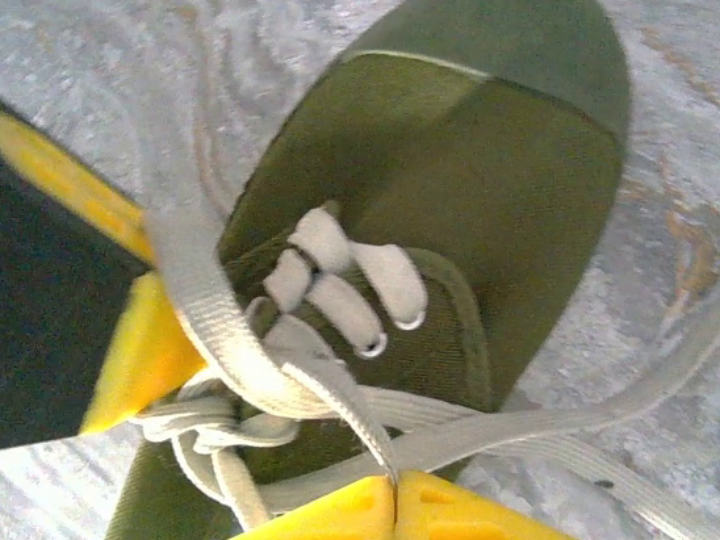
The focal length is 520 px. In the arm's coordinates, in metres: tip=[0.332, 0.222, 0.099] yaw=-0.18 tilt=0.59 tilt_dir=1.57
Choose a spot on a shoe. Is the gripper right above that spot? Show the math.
Shoe: at (459, 141)
Going straight down, the gripper lands at: (409, 471)
Error right in the picture ≈ 0.015 m
Error up in the picture ≈ 0.087 m
Picture right, in the arm's axes = (cos(yaw), sin(yaw)) = (cos(-0.18), sin(-0.18)) = (0.984, -0.179)
Picture up, in the arm's axes = (-sin(yaw), cos(yaw)) = (0.179, 0.984)
Move = error right × picture right + error up × picture up = 0.015 × (0.984, -0.179) + 0.087 × (0.179, 0.984) = (0.030, 0.083) m
New position = tip + move = (0.332, 0.222) + (0.030, 0.083) = (0.362, 0.305) m
Distance to move = √(0.030² + 0.083²) = 0.088 m
Lined up (within 0.02 m)? 0.088 ≥ 0.02, so no
